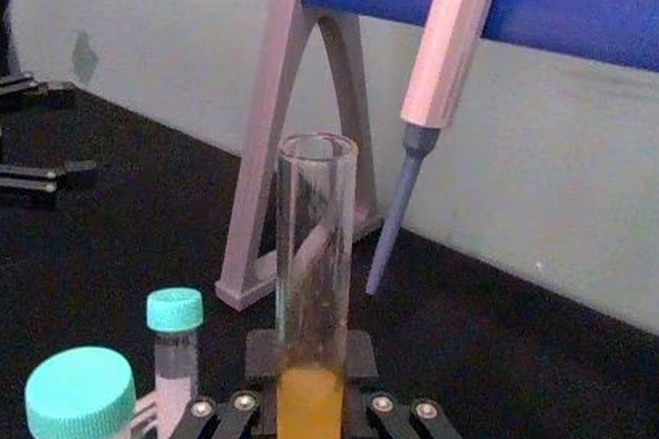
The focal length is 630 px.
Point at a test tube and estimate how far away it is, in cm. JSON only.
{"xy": [327, 177], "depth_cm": 12.1}
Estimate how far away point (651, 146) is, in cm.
38.9
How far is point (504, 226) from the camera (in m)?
0.476
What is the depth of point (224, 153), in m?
0.676
